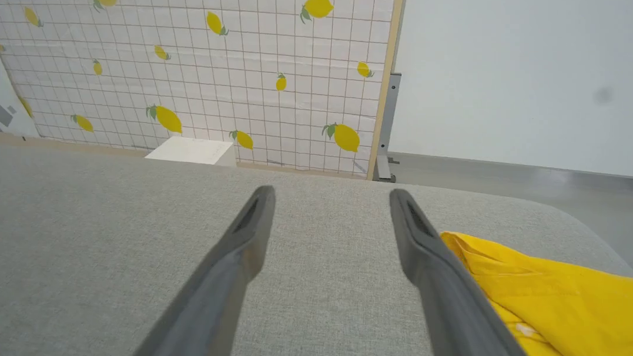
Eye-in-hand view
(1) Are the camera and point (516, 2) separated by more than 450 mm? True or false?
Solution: true
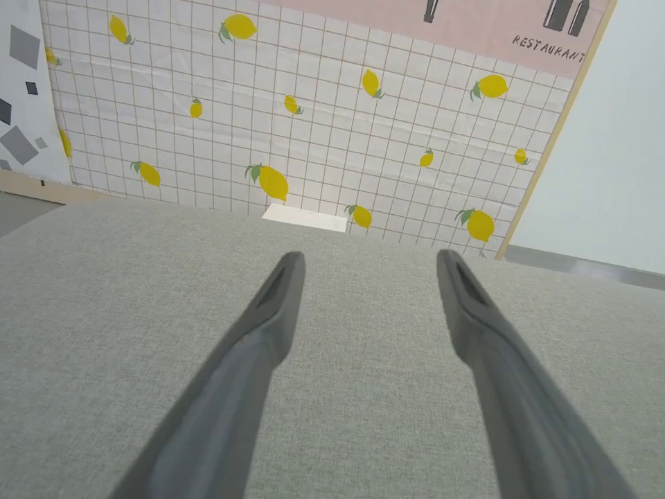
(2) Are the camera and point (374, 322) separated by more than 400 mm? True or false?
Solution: false
